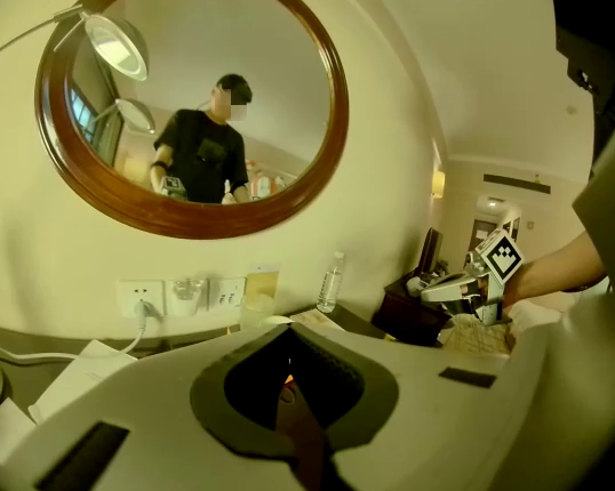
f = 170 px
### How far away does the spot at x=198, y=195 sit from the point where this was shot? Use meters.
0.286 m

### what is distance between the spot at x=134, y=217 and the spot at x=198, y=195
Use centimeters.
12.4 cm

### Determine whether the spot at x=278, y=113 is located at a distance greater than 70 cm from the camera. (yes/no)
no

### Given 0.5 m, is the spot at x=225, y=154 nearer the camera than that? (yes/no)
yes

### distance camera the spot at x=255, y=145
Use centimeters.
34.1 cm

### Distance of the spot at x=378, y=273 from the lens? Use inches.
42.5 in

